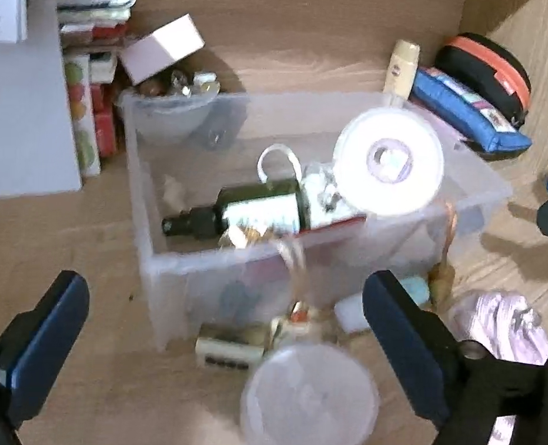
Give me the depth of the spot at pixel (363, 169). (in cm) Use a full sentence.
The camera is separated from the spot at pixel (363, 169) by 20.4 centimetres.

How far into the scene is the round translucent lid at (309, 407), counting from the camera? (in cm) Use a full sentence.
Measured from the camera, the round translucent lid at (309, 407) is 15.0 centimetres away.

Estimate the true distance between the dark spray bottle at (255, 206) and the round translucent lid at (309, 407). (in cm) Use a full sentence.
The real-world distance between the dark spray bottle at (255, 206) and the round translucent lid at (309, 407) is approximately 12.1 centimetres.

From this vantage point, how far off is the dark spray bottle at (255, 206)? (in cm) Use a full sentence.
The dark spray bottle at (255, 206) is at a depth of 21.9 centimetres.

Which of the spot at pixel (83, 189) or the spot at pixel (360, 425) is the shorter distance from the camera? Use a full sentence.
Out of the spot at pixel (83, 189) and the spot at pixel (360, 425), closest to the camera is the spot at pixel (360, 425).

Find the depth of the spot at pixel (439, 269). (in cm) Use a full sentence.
The spot at pixel (439, 269) appears at a camera distance of 24.5 centimetres.

